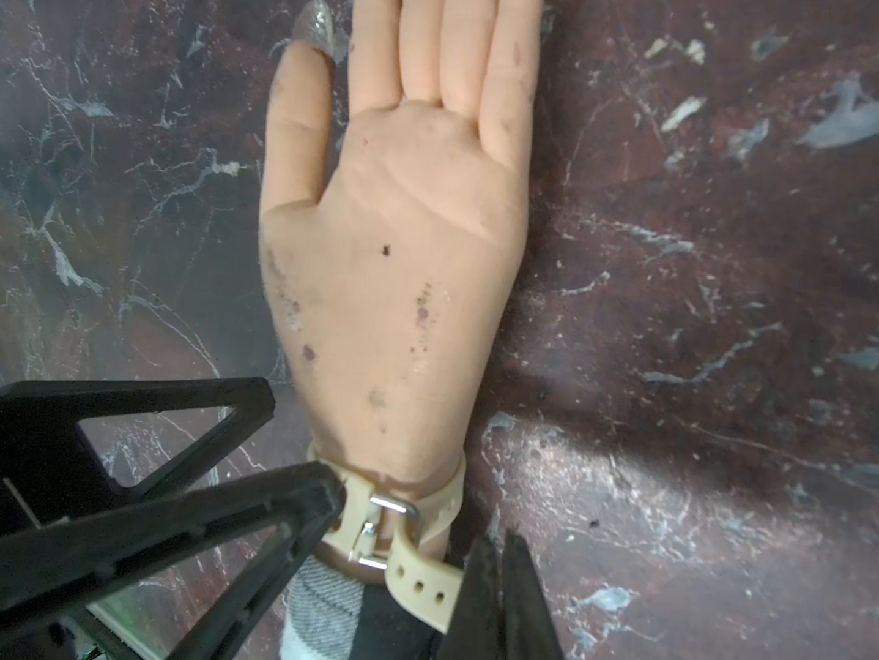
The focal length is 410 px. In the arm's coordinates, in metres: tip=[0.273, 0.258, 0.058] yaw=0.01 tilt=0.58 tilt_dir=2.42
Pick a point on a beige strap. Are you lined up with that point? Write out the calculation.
Beige strap: pixel (422, 581)
Spot straight below the gripper: (561, 471)
Error right in the picture ≈ -0.019 m
Error up in the picture ≈ -0.010 m
Picture right, in the arm's axes = (cos(yaw), sin(yaw)) = (cos(0.01), sin(0.01)) = (1.000, 0.010)
Picture up, in the arm's axes = (-sin(yaw), cos(yaw)) = (-0.010, 1.000)
Move = error right · picture right + error up · picture up = -0.019 · (1.000, 0.010) + (-0.010) · (-0.010, 1.000) = (-0.019, -0.010) m
Goal = tip + move = (0.273, 0.258) + (-0.019, -0.010) = (0.254, 0.248) m
Distance to move = √((-0.019)² + (-0.010)²) = 0.021 m
Lined up (within 0.02 m)? 0.021 ≥ 0.02, so no
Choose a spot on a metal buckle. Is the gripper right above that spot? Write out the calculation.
Metal buckle: pixel (361, 553)
Spot straight below the gripper: (561, 471)
Error right in the picture ≈ -0.042 m
Error up in the picture ≈ -0.012 m
Picture right, in the arm's axes = (cos(yaw), sin(yaw)) = (cos(0.01), sin(0.01)) = (1.000, 0.010)
Picture up, in the arm's axes = (-sin(yaw), cos(yaw)) = (-0.010, 1.000)
Move = error right · picture right + error up · picture up = -0.042 · (1.000, 0.010) + (-0.012) · (-0.010, 1.000) = (-0.042, -0.012) m
Goal = tip + move = (0.273, 0.258) + (-0.042, -0.012) = (0.231, 0.246) m
Distance to move = √((-0.042)² + (-0.012)²) = 0.044 m
Lined up (within 0.02 m)? 0.044 ≥ 0.02, so no
